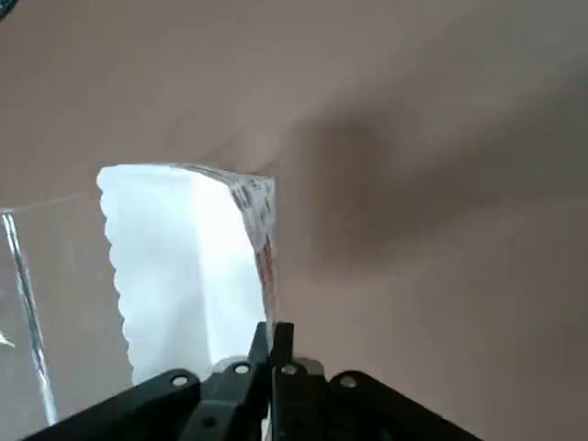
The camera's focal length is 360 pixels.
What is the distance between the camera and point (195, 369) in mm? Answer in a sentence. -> From where the picture was taken, point (195, 369) is about 185mm away.
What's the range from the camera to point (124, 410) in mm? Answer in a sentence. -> The depth of point (124, 410) is 90mm.
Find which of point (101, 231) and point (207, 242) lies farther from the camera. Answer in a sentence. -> Looking at point (101, 231) and point (207, 242), the one further back is point (101, 231).
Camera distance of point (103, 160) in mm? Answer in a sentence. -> In this image, the depth of point (103, 160) is roughly 344mm.
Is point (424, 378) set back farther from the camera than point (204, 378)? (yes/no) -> Yes
